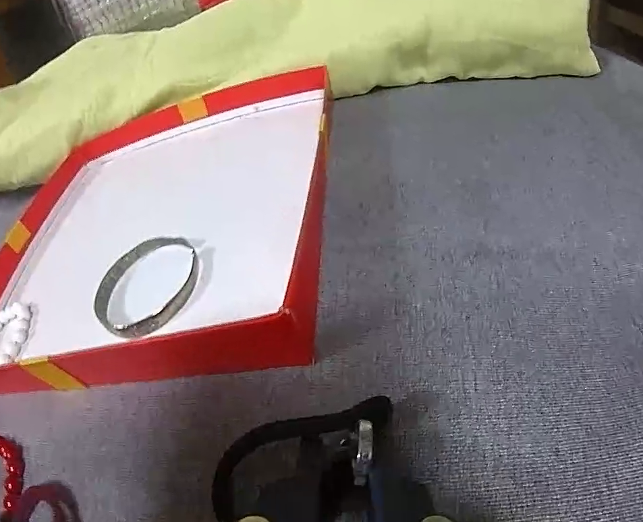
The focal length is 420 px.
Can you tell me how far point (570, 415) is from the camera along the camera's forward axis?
112 millimetres

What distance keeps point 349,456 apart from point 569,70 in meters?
0.389

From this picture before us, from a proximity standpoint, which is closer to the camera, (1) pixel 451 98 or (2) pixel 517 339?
(2) pixel 517 339

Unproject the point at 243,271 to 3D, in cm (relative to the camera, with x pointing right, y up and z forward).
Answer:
(-3.6, -0.4, 19.3)

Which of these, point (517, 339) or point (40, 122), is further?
point (40, 122)

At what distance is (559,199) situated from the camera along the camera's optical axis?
7.57 inches

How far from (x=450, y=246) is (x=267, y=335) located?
9.4 cm

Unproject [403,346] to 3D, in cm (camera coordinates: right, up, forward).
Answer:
(3.0, -3.1, 14.8)

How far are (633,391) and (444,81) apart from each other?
31.0cm

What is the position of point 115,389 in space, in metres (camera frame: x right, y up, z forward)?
(-0.095, -0.055, 0.166)

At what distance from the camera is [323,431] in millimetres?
119

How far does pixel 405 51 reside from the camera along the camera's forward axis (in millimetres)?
313

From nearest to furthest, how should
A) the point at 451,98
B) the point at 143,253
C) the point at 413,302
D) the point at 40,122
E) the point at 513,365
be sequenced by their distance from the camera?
the point at 513,365 → the point at 413,302 → the point at 143,253 → the point at 451,98 → the point at 40,122

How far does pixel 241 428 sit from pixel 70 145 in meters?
0.364

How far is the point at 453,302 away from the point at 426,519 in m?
0.098

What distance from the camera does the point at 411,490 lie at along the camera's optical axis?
8.6 centimetres

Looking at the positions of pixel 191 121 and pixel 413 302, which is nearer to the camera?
pixel 413 302

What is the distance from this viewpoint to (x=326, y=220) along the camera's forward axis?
0.707 ft

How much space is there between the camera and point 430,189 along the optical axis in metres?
0.217

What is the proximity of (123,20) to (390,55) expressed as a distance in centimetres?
85.1

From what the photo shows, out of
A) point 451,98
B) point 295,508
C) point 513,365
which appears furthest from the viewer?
point 451,98

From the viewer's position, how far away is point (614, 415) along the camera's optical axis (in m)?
0.106

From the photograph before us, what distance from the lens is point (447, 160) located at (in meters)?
0.237
